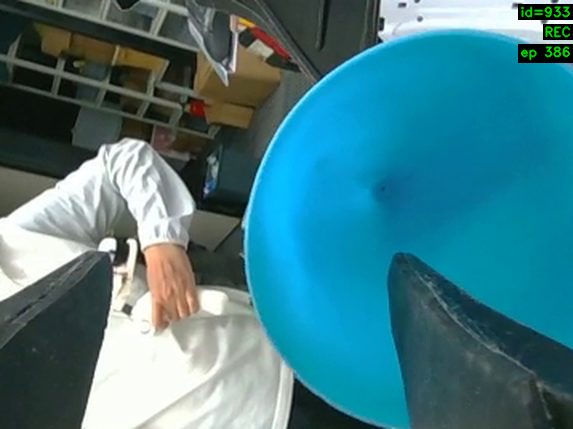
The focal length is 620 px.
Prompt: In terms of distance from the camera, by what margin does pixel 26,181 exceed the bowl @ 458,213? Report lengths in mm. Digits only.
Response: 3754

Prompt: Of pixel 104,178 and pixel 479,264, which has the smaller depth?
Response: pixel 479,264

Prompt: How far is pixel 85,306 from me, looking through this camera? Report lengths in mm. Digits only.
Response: 127

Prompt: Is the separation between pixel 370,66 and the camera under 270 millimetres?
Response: Yes.

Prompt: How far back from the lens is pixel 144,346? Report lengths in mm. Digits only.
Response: 1035

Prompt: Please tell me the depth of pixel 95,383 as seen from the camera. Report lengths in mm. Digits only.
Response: 1015

